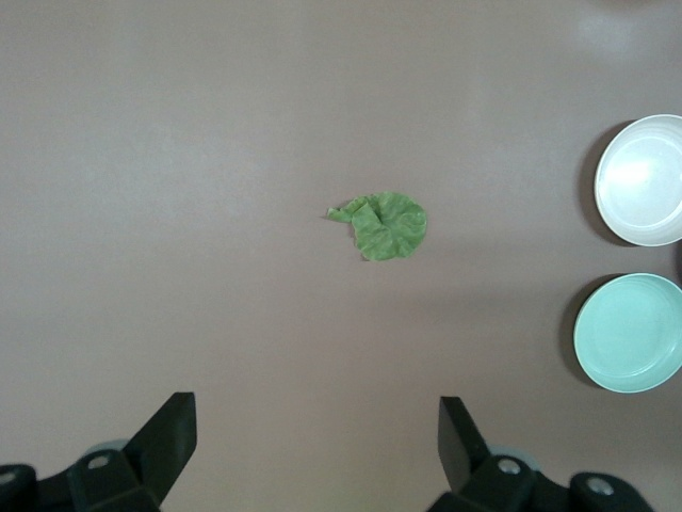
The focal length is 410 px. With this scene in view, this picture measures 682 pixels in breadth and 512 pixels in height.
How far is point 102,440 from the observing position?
2.155 feet

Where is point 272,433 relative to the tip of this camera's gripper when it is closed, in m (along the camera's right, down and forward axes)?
(-0.107, 0.219, 0.506)

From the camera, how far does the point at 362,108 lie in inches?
24.16

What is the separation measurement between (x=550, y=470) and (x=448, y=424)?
28.45 inches

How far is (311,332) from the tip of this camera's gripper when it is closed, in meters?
0.49

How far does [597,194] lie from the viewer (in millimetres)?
624

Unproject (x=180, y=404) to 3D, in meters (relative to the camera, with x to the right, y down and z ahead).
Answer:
(-0.056, 0.049, 0.140)

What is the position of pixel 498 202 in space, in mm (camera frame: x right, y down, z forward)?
(240, -91, 643)

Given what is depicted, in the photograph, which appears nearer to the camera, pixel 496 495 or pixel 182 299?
pixel 496 495

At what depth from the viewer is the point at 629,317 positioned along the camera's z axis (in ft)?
2.19

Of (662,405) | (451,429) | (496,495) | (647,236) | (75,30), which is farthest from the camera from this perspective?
(662,405)

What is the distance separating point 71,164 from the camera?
601 mm

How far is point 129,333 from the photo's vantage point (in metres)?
0.64

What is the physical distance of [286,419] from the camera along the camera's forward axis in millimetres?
668

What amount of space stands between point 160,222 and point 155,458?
0.56 metres

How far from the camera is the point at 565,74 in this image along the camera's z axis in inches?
24.53

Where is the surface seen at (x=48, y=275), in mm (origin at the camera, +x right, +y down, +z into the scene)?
(-448, 23, 620)

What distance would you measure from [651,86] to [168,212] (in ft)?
2.50

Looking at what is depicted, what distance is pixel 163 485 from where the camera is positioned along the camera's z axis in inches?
4.94

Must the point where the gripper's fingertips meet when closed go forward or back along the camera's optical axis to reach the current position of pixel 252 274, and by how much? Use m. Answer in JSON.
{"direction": "forward", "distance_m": 0.472}

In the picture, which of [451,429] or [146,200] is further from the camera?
[146,200]

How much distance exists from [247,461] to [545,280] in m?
0.57

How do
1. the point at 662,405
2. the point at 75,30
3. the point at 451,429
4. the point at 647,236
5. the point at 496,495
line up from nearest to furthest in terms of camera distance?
1. the point at 496,495
2. the point at 451,429
3. the point at 75,30
4. the point at 647,236
5. the point at 662,405

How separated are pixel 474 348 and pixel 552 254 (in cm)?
19.5

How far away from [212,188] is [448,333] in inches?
16.96

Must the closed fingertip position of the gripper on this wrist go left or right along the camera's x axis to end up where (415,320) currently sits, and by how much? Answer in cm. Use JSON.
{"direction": "right", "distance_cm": 12.3}

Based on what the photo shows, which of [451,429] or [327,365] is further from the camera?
[327,365]
